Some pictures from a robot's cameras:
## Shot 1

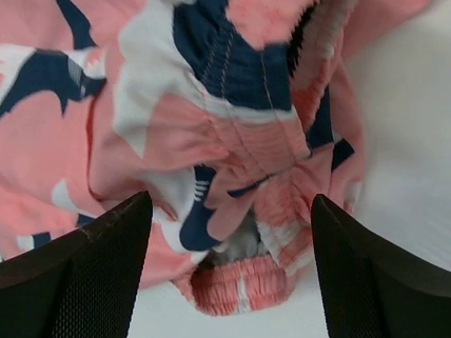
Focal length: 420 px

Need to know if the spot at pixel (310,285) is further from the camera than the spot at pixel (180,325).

No

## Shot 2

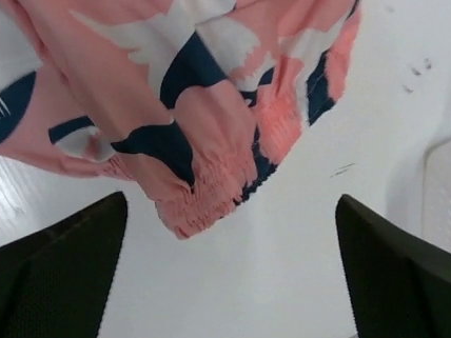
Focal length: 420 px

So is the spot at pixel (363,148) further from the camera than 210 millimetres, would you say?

Yes

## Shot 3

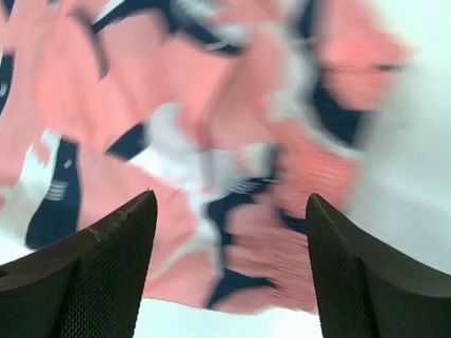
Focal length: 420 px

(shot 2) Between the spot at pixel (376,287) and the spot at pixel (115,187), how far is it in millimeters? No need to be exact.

202 millimetres

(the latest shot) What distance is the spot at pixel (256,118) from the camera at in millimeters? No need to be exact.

229 millimetres

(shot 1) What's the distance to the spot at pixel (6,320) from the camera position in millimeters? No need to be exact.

64 millimetres

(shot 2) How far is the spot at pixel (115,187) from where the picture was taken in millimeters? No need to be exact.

273 millimetres

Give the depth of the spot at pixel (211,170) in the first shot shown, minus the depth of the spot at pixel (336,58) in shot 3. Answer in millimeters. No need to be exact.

-70 millimetres

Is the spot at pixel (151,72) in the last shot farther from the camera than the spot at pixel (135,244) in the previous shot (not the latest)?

No

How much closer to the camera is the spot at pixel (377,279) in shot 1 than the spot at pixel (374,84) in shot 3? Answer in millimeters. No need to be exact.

154 millimetres

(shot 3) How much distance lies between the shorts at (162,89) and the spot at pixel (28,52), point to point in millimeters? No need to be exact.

87 millimetres

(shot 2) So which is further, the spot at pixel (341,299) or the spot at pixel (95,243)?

The spot at pixel (341,299)

